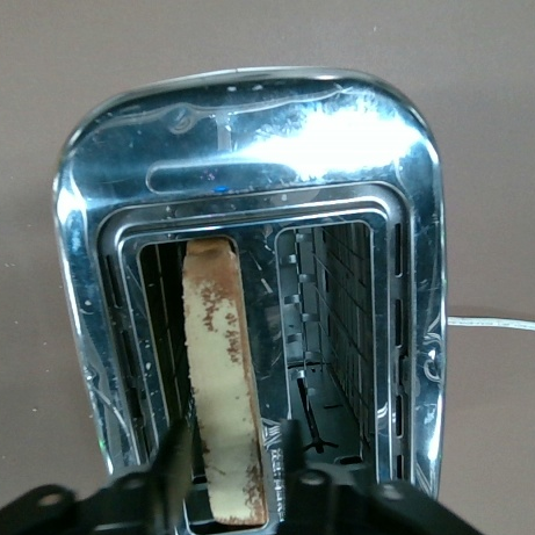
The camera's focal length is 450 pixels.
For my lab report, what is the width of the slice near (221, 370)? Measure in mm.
Around 20 millimetres.
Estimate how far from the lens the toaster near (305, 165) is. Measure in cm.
Around 16.1 centimetres.
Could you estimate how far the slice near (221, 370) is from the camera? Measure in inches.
Around 5.7 inches.
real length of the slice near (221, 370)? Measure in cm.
Around 10.4 centimetres.
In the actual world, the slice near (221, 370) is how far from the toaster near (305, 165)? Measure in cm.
Around 7.8 centimetres.
